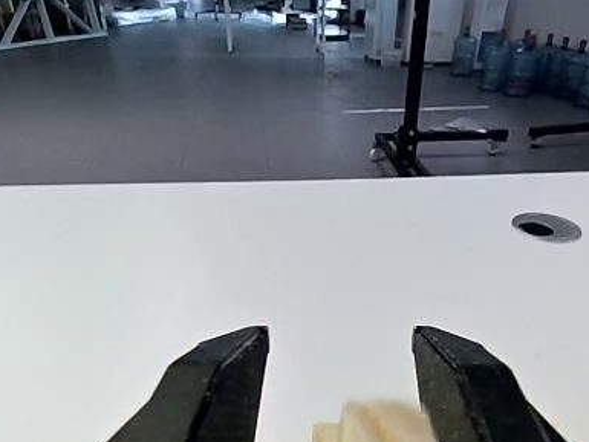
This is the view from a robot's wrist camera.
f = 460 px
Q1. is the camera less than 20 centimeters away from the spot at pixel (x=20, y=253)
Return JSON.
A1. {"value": false}

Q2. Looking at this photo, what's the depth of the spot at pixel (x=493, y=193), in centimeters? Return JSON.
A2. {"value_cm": 46.9}

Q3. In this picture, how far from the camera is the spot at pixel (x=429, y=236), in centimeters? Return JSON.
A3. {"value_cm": 38.9}

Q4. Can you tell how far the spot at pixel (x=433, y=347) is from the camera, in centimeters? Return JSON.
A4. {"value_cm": 7.7}

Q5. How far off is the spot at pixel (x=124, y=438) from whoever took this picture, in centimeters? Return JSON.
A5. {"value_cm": 6.1}

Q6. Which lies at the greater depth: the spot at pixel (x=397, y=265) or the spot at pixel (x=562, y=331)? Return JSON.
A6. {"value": "spot at pixel (x=397, y=265)"}

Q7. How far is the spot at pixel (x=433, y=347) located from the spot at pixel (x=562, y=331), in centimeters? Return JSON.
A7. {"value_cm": 24.5}

